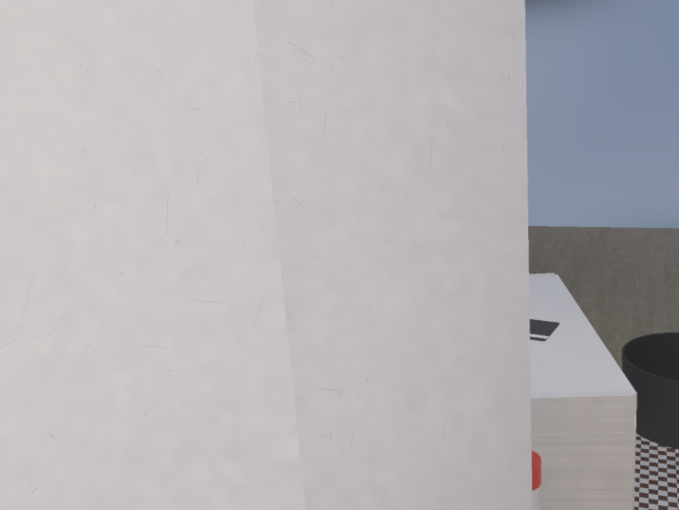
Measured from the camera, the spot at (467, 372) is 36.1 cm away.
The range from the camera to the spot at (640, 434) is 96.2 cm.
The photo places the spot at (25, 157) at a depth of 19.7 cm.
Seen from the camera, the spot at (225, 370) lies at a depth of 24.8 cm.
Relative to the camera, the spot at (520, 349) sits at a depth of 39.3 cm.
